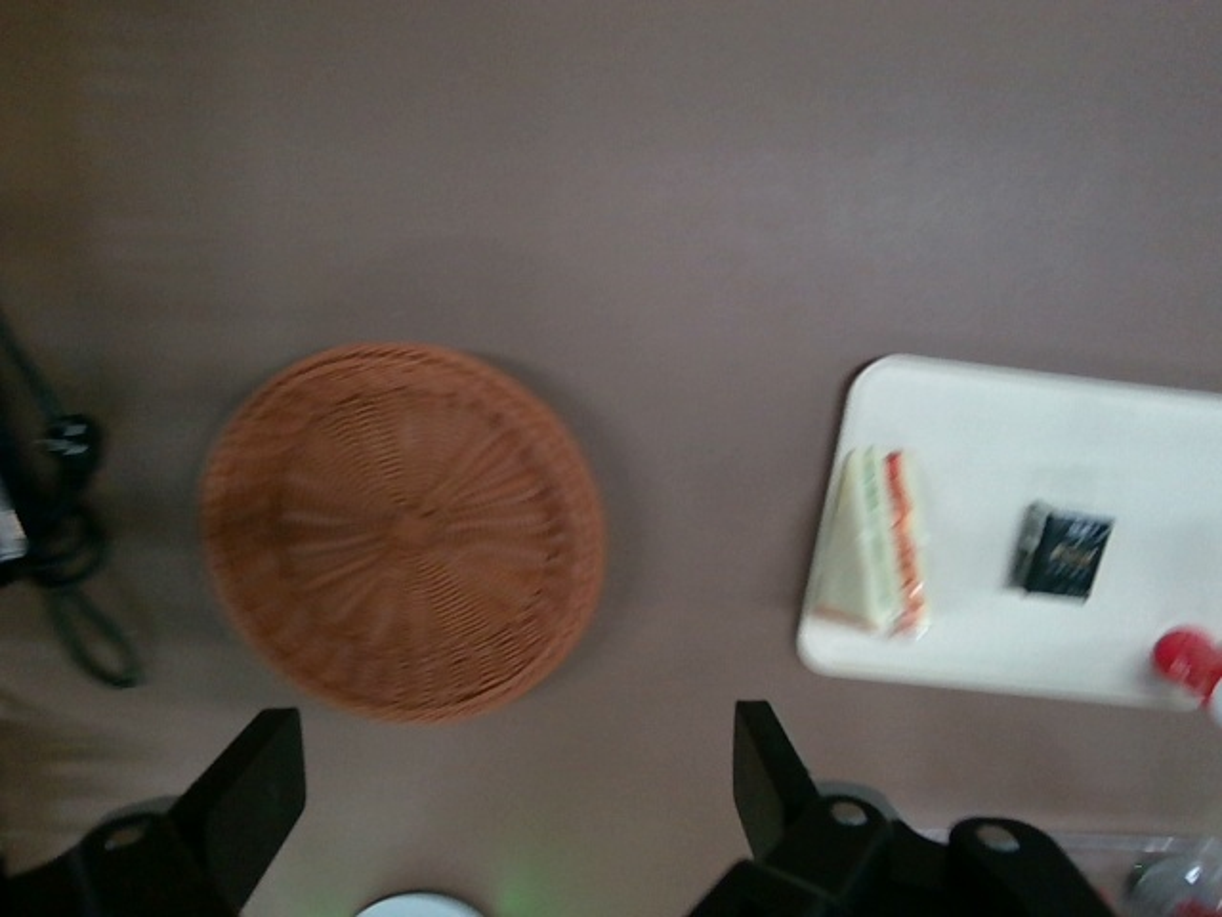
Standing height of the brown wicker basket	2.3 inches
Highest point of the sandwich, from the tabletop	1.2 inches
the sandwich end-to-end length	5.8 inches
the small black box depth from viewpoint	22.9 inches
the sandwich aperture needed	2.8 inches
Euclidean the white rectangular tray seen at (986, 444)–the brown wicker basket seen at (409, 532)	18.0 inches
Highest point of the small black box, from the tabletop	1.0 inches
